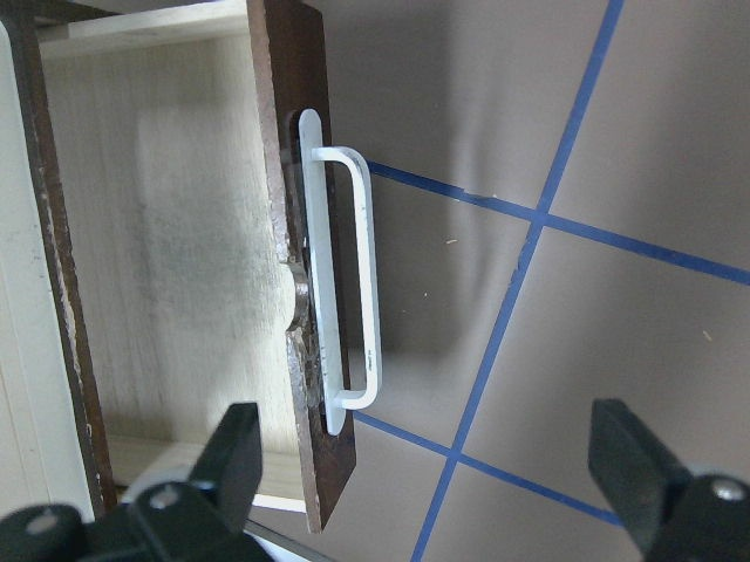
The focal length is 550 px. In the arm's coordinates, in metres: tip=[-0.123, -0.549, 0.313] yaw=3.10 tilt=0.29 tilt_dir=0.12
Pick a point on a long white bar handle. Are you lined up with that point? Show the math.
Long white bar handle: at (340, 398)
Going straight down, the gripper lands at: (513, 235)
Offset right in the image ~ -0.094 m
Offset up in the image ~ -0.084 m
Image right, in the arm's axes = (cos(yaw), sin(yaw)) = (cos(3.10), sin(3.10)) = (-0.999, 0.042)
Image up, in the arm's axes = (-sin(yaw), cos(yaw)) = (-0.042, -0.999)
Move = offset right * image right + offset up * image up = -0.094 * (-0.999, 0.042) + (-0.084) * (-0.042, -0.999) = (0.097, 0.080) m
Target = tip + move = (-0.123, -0.549) + (0.097, 0.080) = (-0.026, -0.469) m
Distance to move = sqrt(0.097**2 + 0.080**2) = 0.126 m
Lined up (within 0.02 m)? 0.126 >= 0.02, so no
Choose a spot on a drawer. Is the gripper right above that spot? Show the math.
Drawer: at (176, 225)
Going straight down, the gripper lands at: (513, 235)
Offset right in the image ~ -0.226 m
Offset up in the image ~ 0.021 m
Image right, in the arm's axes = (cos(yaw), sin(yaw)) = (cos(3.10), sin(3.10)) = (-0.999, 0.042)
Image up, in the arm's axes = (-sin(yaw), cos(yaw)) = (-0.042, -0.999)
Move = offset right * image right + offset up * image up = -0.226 * (-0.999, 0.042) + 0.021 * (-0.042, -0.999) = (0.225, -0.030) m
Target = tip + move = (-0.123, -0.549) + (0.225, -0.030) = (0.102, -0.579) m
Distance to move = sqrt(0.225**2 + (-0.030)**2) = 0.227 m
Lined up (within 0.02 m)? 0.227 >= 0.02, so no
